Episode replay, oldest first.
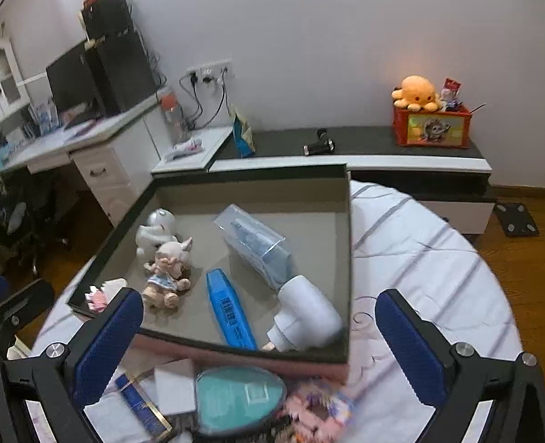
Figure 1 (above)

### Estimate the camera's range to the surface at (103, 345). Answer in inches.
2.8 inches.

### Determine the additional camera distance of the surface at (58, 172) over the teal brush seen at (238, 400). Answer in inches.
69.0 inches.

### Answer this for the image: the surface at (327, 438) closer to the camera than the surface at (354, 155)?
Yes.

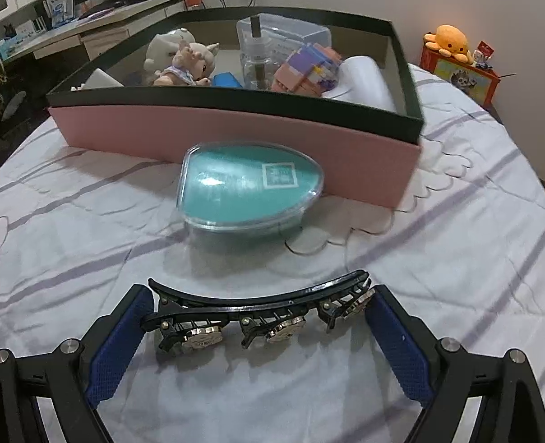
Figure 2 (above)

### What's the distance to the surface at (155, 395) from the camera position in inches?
3.7 inches.

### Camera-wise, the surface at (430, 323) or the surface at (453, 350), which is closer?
The surface at (453, 350).

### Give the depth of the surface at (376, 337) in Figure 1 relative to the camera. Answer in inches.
8.6 inches.

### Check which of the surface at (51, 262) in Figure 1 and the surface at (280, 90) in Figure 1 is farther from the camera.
The surface at (51, 262) in Figure 1.

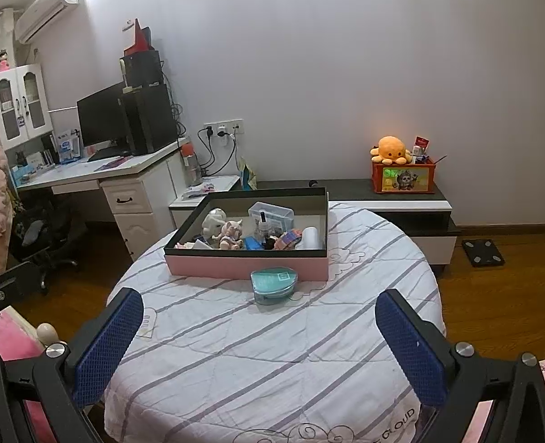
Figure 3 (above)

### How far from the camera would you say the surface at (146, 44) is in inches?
48.3 inches.

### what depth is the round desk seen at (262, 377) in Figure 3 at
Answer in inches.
11.5 inches.

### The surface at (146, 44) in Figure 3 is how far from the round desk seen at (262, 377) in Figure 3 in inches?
65.3 inches.

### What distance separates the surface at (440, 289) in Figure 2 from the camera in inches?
4.7 inches.

